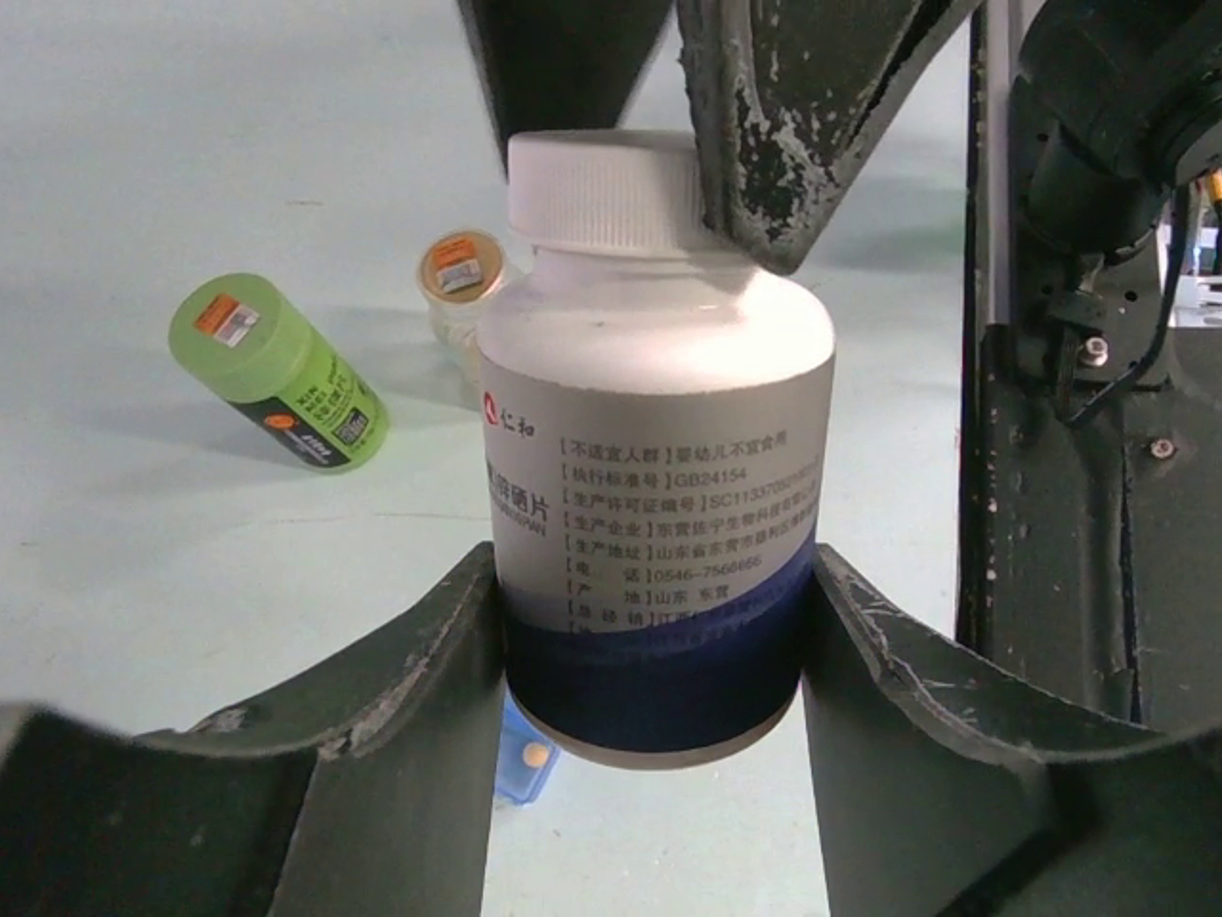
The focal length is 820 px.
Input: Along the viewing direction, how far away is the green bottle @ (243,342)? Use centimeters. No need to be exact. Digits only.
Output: 33
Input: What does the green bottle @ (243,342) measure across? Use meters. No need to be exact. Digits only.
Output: 0.05
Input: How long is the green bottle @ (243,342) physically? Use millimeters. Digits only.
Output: 110
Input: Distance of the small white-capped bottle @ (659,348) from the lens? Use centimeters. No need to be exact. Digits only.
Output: 10
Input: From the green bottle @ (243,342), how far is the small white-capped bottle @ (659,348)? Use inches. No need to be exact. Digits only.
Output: 12
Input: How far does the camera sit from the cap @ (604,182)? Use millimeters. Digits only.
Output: 91
